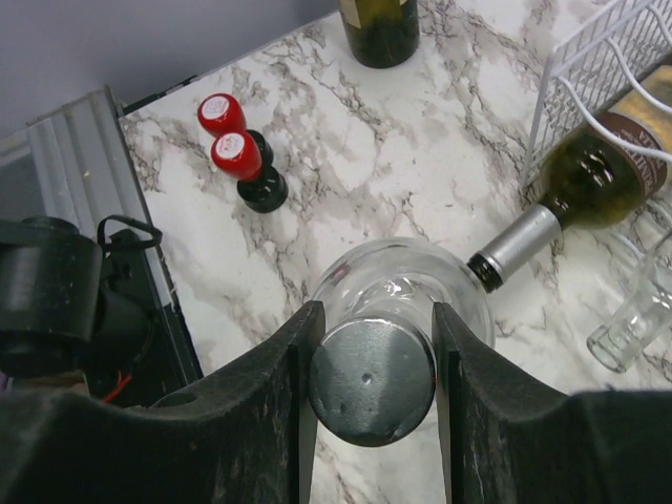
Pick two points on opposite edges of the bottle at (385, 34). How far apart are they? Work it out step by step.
Actual size ~ 6.8 cm
Opposite edges: (347, 34), (418, 34)
Size in the image = 418 - 347 = 71 px
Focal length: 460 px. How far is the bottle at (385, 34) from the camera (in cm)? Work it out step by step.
Depth = focal length * actual size / size in the image = 460 * 6.8 / 71 = 44.1 cm
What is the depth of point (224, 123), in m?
0.363
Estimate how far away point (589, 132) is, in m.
0.315
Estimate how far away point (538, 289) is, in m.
0.353
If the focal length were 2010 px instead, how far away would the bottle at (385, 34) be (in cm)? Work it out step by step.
Depth = focal length * actual size / size in the image = 2010 * 6.8 / 71 = 192.5 cm
